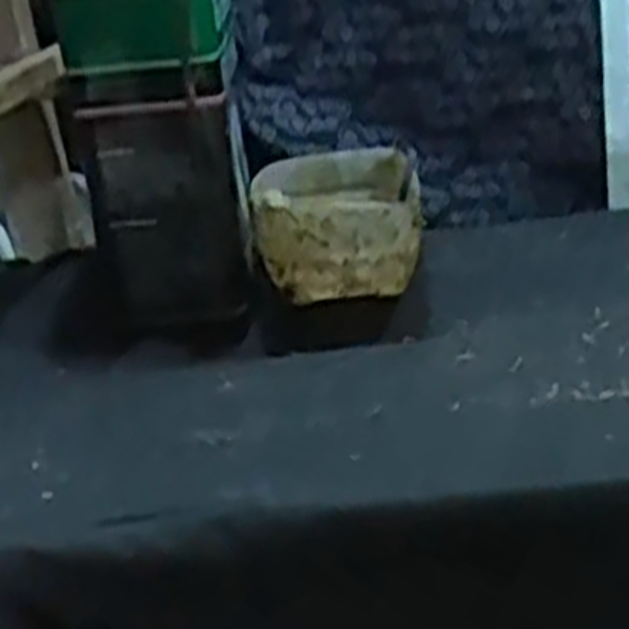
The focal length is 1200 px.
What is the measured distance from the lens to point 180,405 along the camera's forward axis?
2.419 ft

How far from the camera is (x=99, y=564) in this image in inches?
23.52

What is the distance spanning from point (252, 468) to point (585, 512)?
0.573 ft

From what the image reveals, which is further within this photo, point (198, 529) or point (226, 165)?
point (226, 165)

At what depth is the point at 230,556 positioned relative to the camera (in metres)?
0.61

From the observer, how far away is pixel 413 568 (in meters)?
0.65

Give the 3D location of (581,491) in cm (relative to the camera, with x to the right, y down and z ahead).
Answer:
(13.3, 8.8, 59.0)

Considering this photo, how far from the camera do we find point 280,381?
2.410 feet

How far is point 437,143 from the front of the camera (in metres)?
1.15

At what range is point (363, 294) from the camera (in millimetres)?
865

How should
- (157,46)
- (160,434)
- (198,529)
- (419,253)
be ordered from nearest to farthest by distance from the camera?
1. (198,529)
2. (160,434)
3. (157,46)
4. (419,253)

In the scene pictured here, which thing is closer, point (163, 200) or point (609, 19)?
point (163, 200)

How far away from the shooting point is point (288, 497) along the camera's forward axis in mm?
600

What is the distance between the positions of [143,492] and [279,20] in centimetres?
62.3

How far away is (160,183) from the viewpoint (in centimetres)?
84.1

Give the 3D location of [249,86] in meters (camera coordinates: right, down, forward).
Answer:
(-0.060, -0.209, 1.126)

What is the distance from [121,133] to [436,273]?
0.823 feet

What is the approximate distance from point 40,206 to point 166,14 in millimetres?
406

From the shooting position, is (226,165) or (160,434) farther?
(226,165)

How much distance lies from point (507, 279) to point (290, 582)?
1.129ft

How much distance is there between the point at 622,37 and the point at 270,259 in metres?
0.48

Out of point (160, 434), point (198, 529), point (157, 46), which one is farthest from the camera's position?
point (157, 46)

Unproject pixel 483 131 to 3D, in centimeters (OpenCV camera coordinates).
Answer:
(16.0, -17.2, 114.9)
